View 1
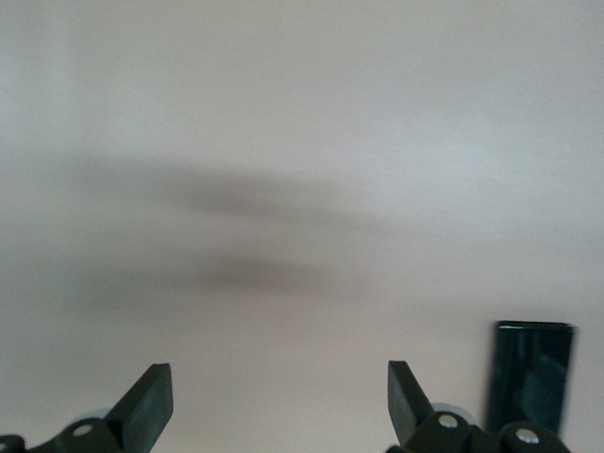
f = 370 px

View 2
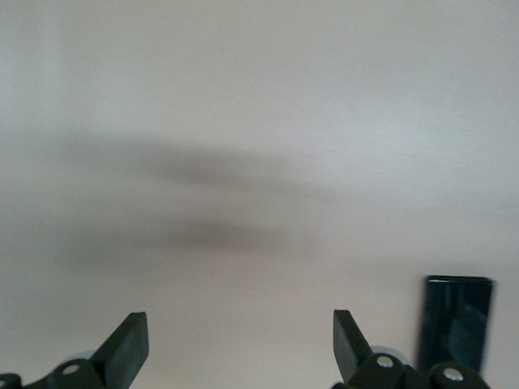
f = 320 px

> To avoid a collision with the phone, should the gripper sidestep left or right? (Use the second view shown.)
left
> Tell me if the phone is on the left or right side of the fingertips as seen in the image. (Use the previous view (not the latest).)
right
